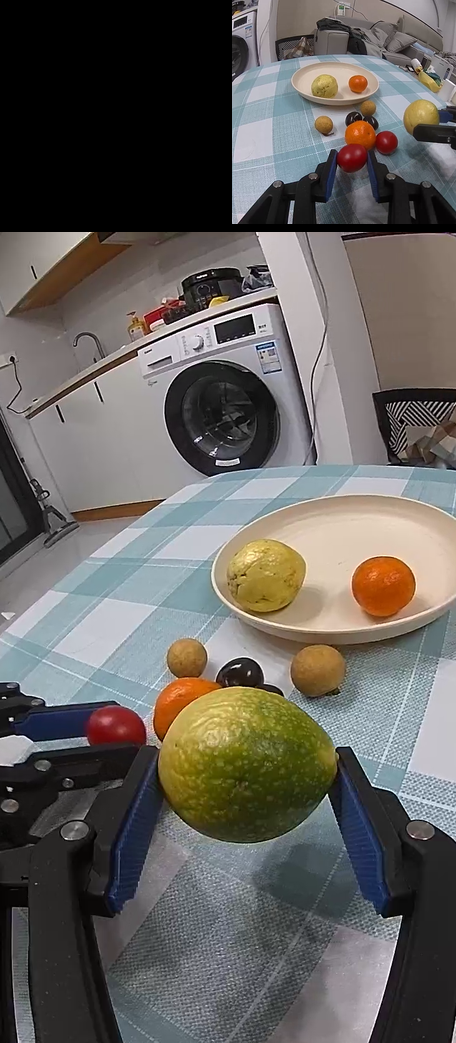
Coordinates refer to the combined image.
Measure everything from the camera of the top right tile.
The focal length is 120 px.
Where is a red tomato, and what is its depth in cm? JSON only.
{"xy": [351, 160], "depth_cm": 10.5}
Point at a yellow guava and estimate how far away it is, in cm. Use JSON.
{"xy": [324, 86], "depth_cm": 18.4}
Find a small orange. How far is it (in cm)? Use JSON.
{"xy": [357, 83], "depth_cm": 23.4}
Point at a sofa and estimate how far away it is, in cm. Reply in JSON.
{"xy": [395, 58], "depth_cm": 116.7}
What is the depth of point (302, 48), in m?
1.195
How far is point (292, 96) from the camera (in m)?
0.224
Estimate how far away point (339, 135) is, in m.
0.175
